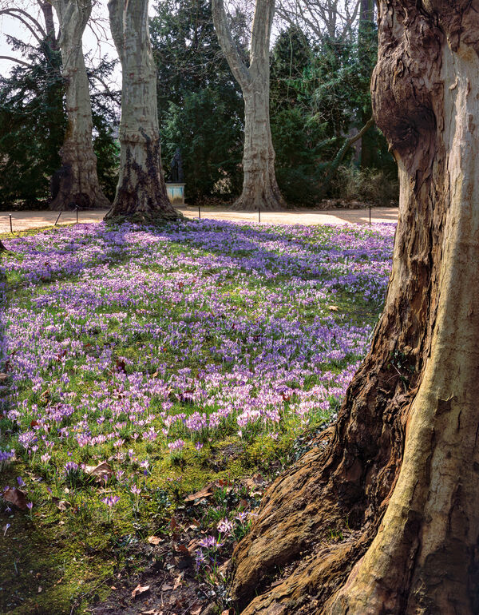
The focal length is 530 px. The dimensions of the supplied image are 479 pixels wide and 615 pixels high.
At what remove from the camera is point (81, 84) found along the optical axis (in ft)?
80.2

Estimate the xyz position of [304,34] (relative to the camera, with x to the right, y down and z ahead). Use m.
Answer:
(3.30, -13.83, 26.97)

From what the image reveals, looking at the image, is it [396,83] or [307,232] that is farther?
[307,232]

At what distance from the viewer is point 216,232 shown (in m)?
14.1

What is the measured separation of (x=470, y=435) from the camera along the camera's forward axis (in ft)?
5.85

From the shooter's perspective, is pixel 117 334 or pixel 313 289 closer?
pixel 117 334

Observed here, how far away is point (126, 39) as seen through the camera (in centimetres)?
1527

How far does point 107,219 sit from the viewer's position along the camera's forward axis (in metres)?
15.8

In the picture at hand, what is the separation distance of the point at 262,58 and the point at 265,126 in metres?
2.71

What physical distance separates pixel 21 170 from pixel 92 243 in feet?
52.1

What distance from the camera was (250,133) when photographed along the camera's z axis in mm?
23094

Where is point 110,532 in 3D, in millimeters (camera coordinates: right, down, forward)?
(-722, 1259, 2977)

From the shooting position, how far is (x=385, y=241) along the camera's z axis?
41.5 feet

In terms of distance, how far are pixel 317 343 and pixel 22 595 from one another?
4.00 m

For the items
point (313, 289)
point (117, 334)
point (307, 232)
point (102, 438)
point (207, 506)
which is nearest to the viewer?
point (207, 506)

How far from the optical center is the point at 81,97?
2448 centimetres

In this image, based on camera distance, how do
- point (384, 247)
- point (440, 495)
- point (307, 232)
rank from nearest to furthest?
point (440, 495) < point (384, 247) < point (307, 232)

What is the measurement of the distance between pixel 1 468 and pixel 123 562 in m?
1.20

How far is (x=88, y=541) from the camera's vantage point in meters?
2.90

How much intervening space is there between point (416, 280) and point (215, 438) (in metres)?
2.23

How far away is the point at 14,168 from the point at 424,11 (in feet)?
87.7

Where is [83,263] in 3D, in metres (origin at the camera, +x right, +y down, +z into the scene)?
(-3.01, -0.85, 10.23)
